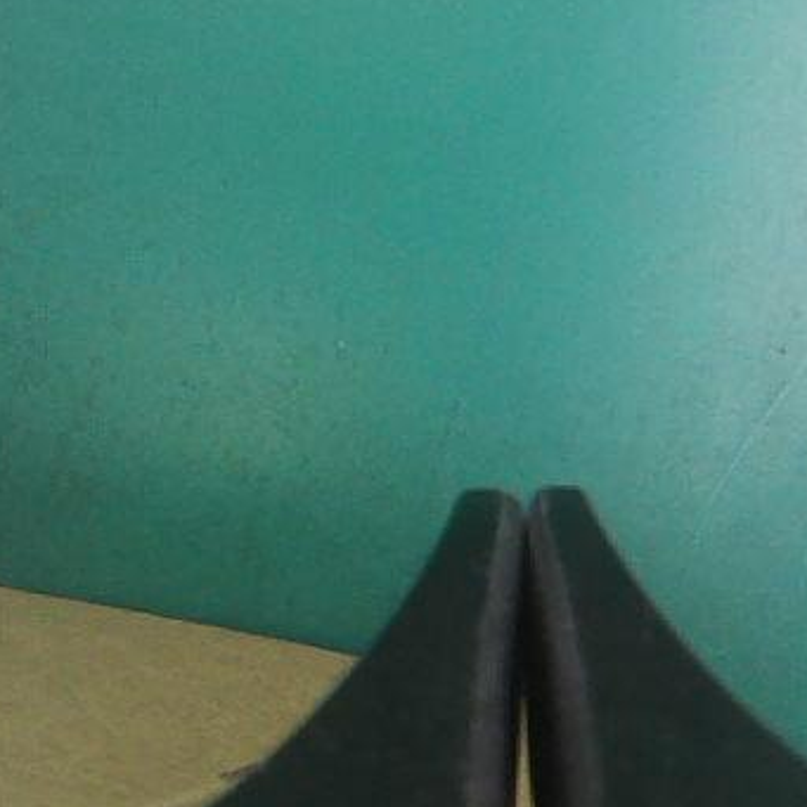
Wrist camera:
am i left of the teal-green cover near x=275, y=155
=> no
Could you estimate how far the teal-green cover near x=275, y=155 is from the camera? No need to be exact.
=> Close to 14 inches.
